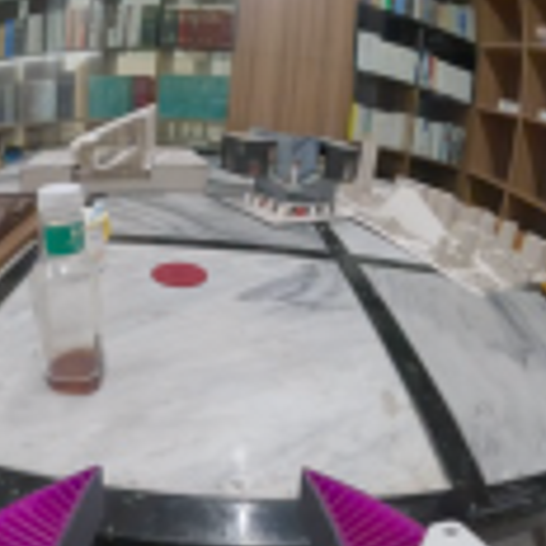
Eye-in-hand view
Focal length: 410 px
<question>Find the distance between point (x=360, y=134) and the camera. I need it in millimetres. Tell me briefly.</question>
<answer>The camera sees point (x=360, y=134) at a depth of 2532 mm.</answer>
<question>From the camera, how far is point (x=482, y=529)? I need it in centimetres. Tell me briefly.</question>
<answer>The camera is separated from point (x=482, y=529) by 30.5 cm.</answer>
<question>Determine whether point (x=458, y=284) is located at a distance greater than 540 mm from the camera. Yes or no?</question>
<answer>yes</answer>
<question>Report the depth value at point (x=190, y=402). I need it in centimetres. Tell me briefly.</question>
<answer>The distance between the lens and point (x=190, y=402) is 39.5 cm.</answer>
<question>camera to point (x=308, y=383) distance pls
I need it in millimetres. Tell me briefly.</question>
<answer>The camera sees point (x=308, y=383) at a depth of 453 mm.</answer>
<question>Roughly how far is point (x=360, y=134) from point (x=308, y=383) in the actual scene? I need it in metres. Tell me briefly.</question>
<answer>Point (x=360, y=134) and point (x=308, y=383) are 2.380 m apart.</answer>
